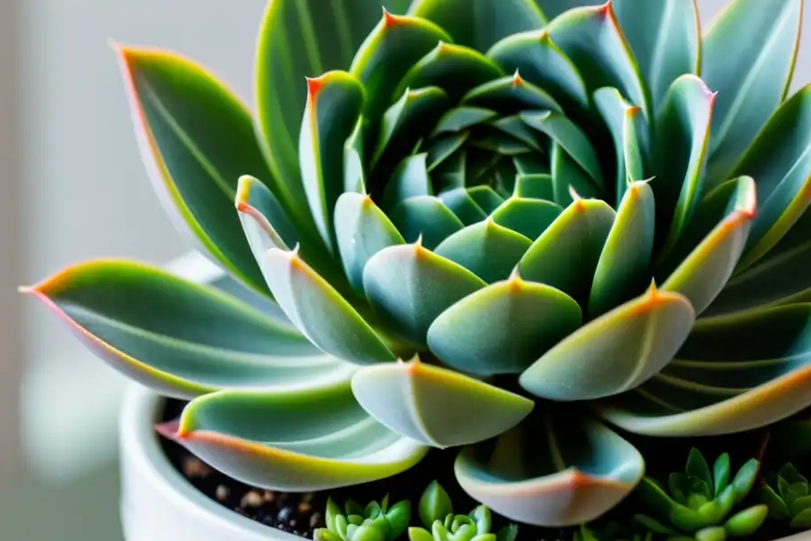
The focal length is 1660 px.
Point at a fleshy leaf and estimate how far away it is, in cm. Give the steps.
Position in the image: (181, 331)
Opposite edges: (25, 290), (346, 377)
Size in pixels = √((346 − 25)² + (377 − 290)²) = 333 px
Real size ≈ 5.7 cm
Distance from the camera = focal length × real size ÷ size in pixels = 1660 × 5.7 ÷ 333 = 28.4 cm
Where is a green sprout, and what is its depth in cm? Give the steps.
Position in the image: (701, 504)
Opposite edges: (637, 520), (751, 490)
Size in pixels = √((751 − 637)² + (520 − 490)²) = 118 px
Real size ≈ 1.8 cm
Distance from the camera = focal length × real size ÷ size in pixels = 1660 × 1.8 ÷ 118 = 25.3 cm
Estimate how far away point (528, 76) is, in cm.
27.4
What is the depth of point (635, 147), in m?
0.250
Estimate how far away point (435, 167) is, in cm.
27.1
